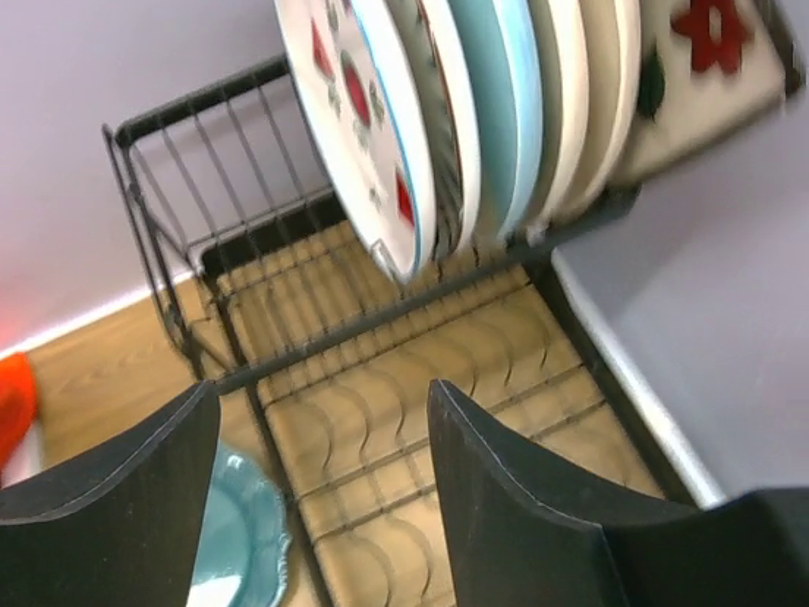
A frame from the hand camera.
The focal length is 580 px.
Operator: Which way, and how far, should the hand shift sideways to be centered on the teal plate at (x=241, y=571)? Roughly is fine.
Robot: 8 cm to the left
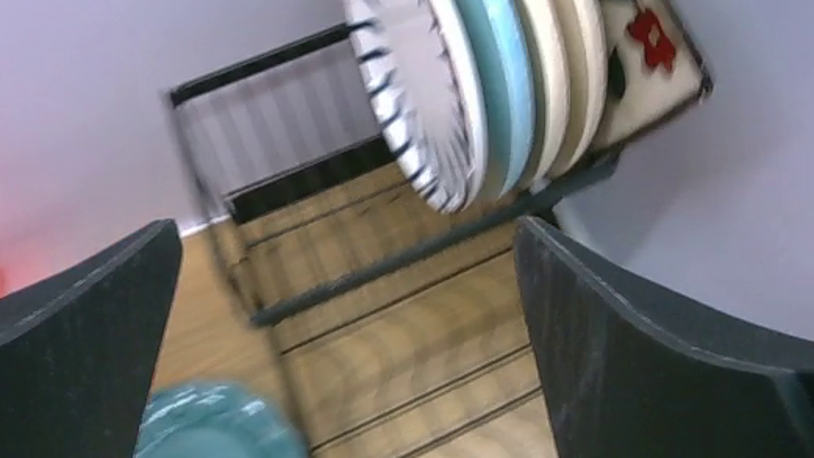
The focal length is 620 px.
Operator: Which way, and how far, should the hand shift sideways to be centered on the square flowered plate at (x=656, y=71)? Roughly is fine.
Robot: 15 cm to the right
